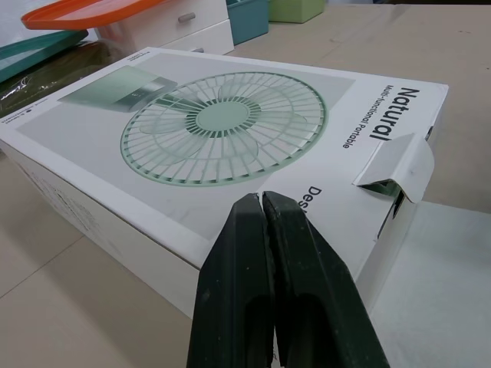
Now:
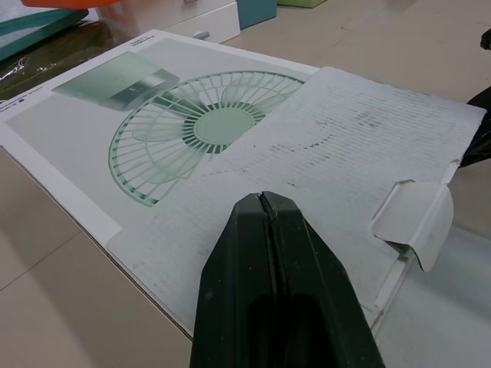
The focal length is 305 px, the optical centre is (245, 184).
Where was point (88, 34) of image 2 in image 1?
[88, 54]
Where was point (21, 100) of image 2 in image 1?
[28, 111]
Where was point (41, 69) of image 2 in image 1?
[43, 87]
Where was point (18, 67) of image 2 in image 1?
[21, 85]
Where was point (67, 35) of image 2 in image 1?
[67, 55]
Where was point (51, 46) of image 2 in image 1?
[53, 65]
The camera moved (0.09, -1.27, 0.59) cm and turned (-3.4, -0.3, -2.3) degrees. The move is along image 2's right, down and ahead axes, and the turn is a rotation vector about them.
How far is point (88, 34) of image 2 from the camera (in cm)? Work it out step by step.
Same point in image 1: (88, 54)
Lens distortion: small
Corrected for the turn = (88, 54) rotated by (3.4, 0.3, 2.3) degrees = (91, 26)
Parallax in y = 26 − 34 = -8 px, too small to triangulate
Depth by eye ≈ 36.1 cm
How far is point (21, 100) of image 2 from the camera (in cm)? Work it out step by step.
Same point in image 1: (28, 111)
Lens distortion: small
Corrected for the turn = (28, 111) rotated by (3.4, 0.3, 2.3) degrees = (30, 83)
Parallax in y = 83 − 100 = -17 px
Pixels from centre = 83 − 184 = -101 px
Depth = (focal length × move down − pixels from centre × move ahead) ÷ parallax = (305 × (-1.27) − (-101) × 0.59) ÷ (-17) = (-387.35 − (-59.59)) ÷ (-17) = -327.76 ÷ (-17) = 19.3 cm
